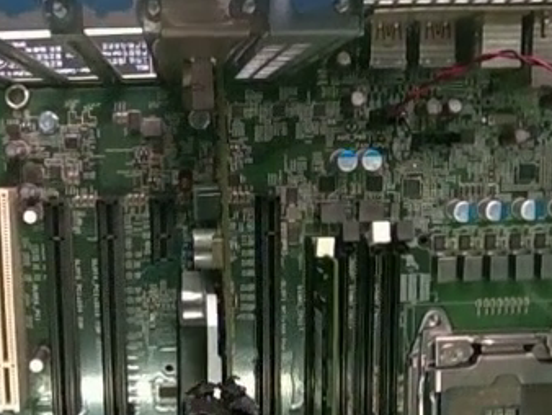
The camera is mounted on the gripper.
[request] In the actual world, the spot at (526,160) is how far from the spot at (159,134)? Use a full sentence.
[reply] Taking depth into account, the spot at (526,160) and the spot at (159,134) are 145 millimetres apart.
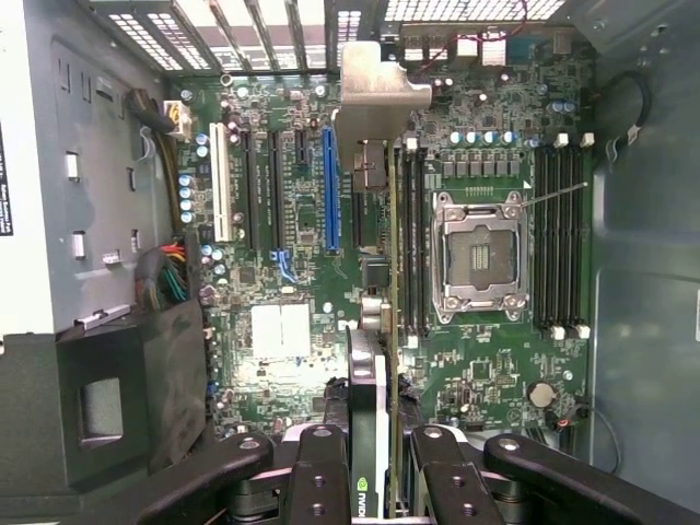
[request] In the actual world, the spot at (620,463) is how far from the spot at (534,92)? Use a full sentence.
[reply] Taking depth into account, the spot at (620,463) and the spot at (534,92) are 287 millimetres apart.
